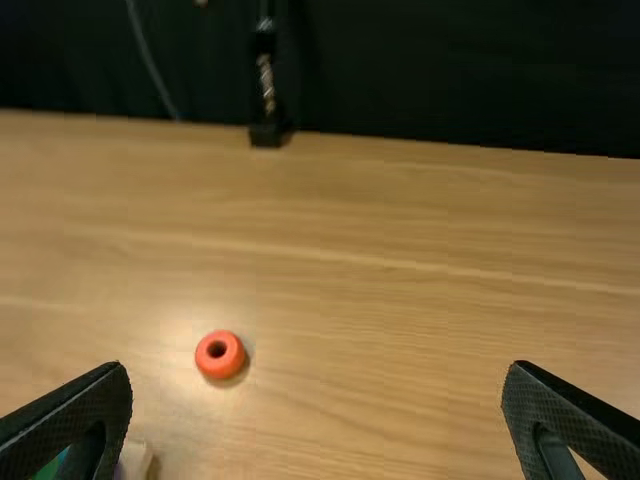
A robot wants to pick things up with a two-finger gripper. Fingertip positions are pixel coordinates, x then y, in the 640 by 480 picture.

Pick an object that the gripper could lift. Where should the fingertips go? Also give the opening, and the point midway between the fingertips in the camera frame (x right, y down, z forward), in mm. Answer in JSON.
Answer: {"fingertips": [[189, 377], [253, 340]], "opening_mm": 65, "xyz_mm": [-84, 108, 356]}

